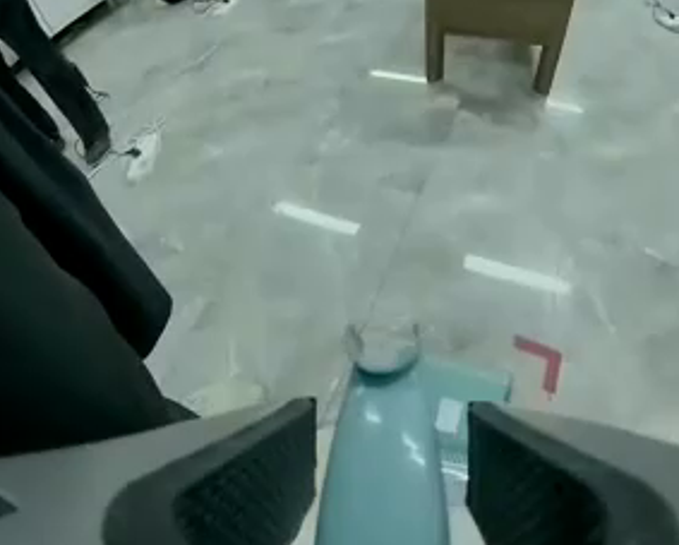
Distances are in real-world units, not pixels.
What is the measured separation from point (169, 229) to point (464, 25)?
3.817 feet

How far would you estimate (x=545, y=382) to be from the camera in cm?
71.2

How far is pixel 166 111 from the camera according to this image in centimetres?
140.9

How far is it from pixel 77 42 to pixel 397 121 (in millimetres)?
2724

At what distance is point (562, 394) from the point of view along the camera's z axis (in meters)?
0.692

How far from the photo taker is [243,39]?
159.6cm

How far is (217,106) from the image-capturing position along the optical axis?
1351mm

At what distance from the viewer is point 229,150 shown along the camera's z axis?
3.982 feet

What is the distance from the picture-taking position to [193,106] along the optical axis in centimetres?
138.1

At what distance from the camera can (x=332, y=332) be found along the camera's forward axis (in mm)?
864

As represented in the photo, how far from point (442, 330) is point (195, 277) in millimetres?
676

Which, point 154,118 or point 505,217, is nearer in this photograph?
point 505,217

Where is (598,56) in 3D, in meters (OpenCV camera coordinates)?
(1.105, -0.916, 1.144)

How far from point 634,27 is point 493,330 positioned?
182.3 centimetres

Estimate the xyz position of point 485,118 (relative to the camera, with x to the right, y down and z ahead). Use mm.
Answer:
(486, -513, 1079)

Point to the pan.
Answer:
(476, 399)

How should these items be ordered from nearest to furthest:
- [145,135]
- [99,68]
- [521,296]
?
1. [521,296]
2. [145,135]
3. [99,68]

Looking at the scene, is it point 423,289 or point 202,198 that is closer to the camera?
point 423,289
